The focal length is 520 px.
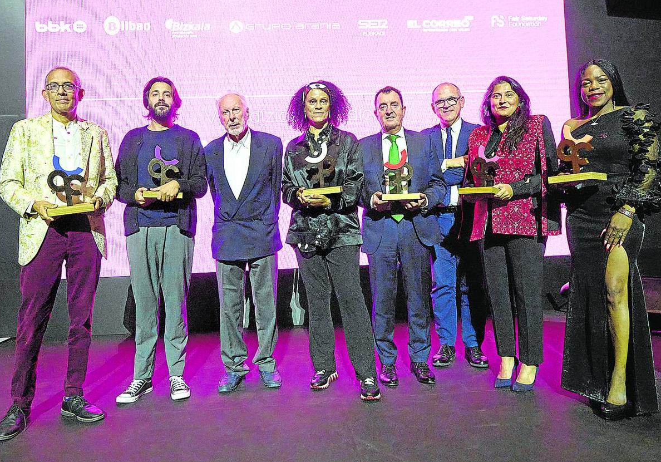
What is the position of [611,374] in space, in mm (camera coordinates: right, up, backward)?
(1379, -702, -2560)

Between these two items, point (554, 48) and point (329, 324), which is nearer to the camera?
point (329, 324)

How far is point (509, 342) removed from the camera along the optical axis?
118 inches

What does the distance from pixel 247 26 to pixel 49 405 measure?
3.52 metres

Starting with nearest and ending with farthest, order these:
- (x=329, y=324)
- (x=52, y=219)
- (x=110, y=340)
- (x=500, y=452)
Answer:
1. (x=500, y=452)
2. (x=52, y=219)
3. (x=329, y=324)
4. (x=110, y=340)

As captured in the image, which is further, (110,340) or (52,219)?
(110,340)

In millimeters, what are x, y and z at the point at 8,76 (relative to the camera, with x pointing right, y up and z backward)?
(-2991, 1435, -4848)

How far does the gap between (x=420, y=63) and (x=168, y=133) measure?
8.98ft

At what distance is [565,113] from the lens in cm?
505

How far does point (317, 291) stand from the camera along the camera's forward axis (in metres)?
3.05

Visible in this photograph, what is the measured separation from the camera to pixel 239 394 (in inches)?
121

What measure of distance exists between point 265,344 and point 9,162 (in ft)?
5.68

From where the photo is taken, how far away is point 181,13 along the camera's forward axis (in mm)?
4780

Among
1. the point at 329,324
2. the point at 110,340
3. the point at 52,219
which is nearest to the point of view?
the point at 52,219

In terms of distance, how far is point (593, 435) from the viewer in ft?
7.57

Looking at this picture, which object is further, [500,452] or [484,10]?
[484,10]

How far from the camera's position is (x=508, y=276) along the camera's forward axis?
9.72 feet

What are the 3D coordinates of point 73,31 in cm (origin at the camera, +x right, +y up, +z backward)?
(-234, 182, -475)

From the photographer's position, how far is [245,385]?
325 centimetres

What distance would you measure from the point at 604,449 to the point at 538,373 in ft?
3.62

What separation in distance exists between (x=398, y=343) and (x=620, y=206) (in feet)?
7.37

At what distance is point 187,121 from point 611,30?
436cm

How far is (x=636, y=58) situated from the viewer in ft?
17.7
